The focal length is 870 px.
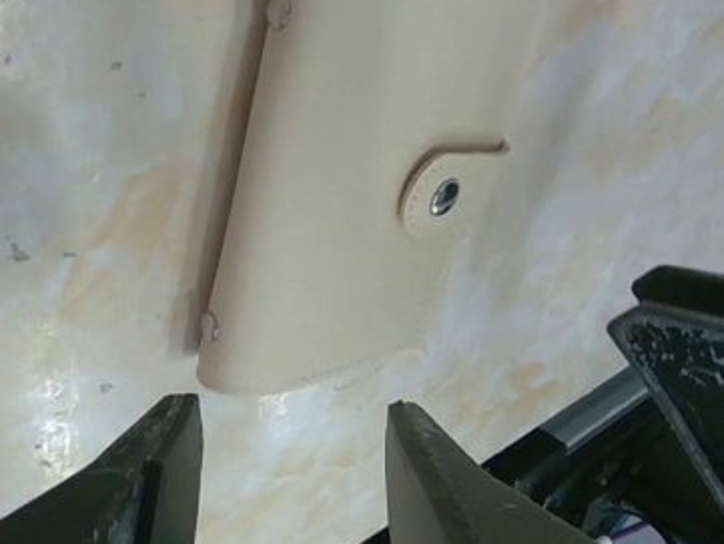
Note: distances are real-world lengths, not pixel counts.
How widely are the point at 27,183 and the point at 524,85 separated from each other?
15.1 cm

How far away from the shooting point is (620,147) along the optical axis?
12.52 inches

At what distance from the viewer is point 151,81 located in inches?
6.55

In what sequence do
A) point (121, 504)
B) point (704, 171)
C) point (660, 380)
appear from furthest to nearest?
point (704, 171)
point (660, 380)
point (121, 504)

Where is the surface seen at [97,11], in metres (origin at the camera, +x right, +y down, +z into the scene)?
(-0.047, -0.046, 0.151)

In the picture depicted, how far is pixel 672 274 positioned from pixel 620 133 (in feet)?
0.242

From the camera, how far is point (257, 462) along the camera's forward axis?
0.256 meters

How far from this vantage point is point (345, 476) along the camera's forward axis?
29.7cm

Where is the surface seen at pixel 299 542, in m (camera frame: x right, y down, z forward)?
(-0.022, 0.095, 0.300)

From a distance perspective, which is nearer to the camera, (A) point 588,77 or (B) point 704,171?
(A) point 588,77

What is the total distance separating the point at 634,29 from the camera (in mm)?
284

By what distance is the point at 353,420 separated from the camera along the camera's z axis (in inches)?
11.14

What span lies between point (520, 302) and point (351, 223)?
0.138 metres

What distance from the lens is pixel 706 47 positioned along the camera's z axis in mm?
325

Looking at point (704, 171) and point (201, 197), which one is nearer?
point (201, 197)

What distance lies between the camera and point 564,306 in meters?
0.354

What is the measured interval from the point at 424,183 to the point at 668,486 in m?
0.334

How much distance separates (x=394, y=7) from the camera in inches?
7.12

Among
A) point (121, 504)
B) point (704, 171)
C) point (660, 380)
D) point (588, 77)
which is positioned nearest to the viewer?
point (121, 504)

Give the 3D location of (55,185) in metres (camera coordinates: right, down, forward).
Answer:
(-0.059, -0.016, 0.162)

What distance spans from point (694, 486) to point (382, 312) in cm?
31.2

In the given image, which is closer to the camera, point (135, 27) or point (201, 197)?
point (135, 27)

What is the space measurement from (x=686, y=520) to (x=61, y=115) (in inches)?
16.29
